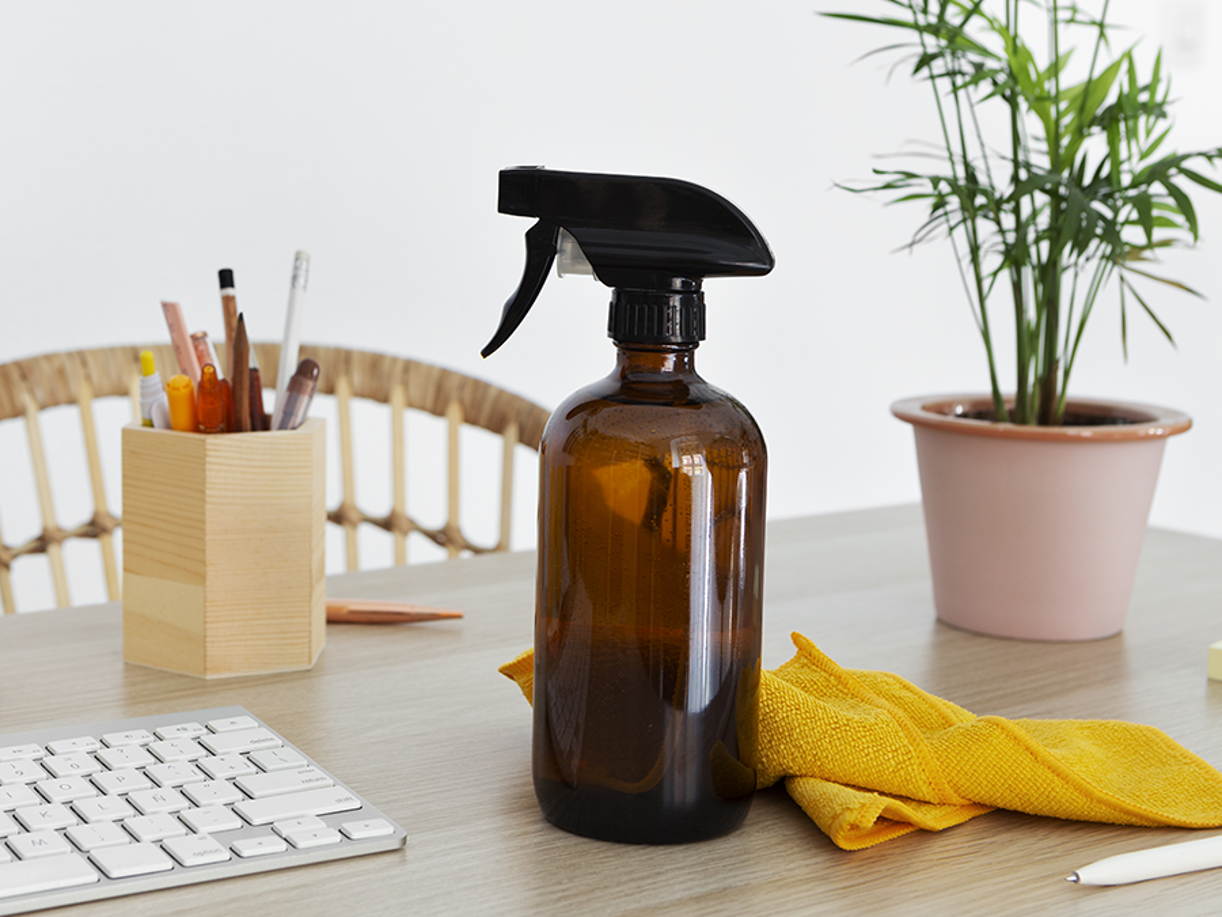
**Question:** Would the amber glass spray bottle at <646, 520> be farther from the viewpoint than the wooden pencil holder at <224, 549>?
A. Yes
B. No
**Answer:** B.

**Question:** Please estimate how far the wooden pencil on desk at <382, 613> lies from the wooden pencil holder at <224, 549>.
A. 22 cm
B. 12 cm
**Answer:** B.

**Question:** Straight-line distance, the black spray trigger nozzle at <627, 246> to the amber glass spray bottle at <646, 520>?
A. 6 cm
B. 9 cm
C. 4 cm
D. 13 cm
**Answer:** B.

